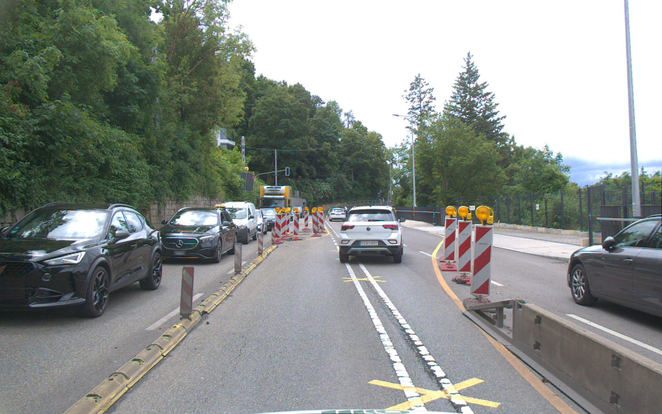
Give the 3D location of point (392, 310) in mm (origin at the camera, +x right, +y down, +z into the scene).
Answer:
(851, 1553, 8509)

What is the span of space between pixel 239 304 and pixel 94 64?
983 centimetres

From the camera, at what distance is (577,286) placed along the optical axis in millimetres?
9230

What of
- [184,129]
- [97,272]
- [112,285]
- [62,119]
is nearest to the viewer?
[97,272]

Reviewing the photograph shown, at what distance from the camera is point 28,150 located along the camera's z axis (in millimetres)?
13165

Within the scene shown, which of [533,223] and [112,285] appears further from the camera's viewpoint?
[533,223]

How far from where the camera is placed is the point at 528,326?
5.92 meters

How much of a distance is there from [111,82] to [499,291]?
1318cm

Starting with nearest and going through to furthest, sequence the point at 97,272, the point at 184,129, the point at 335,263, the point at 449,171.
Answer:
the point at 97,272 → the point at 335,263 → the point at 184,129 → the point at 449,171

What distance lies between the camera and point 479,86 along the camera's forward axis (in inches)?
2446

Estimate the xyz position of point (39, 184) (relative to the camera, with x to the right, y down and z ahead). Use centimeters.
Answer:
(-743, -46, 1391)

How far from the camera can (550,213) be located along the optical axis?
31026mm

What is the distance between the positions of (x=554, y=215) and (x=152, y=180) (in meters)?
20.6

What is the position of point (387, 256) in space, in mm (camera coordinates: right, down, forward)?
(1415, 1396, 15409)

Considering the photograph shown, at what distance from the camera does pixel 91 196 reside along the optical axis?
56.7ft

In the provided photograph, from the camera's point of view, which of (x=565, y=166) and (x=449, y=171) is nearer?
(x=565, y=166)

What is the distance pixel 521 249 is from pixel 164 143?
15.9 meters

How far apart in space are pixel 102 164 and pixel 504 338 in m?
14.3

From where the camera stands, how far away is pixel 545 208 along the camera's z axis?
116 ft

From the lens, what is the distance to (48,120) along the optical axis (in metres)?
13.1

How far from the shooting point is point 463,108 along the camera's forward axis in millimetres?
65464

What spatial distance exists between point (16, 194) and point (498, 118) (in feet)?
186

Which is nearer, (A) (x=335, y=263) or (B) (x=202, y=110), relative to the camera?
(A) (x=335, y=263)
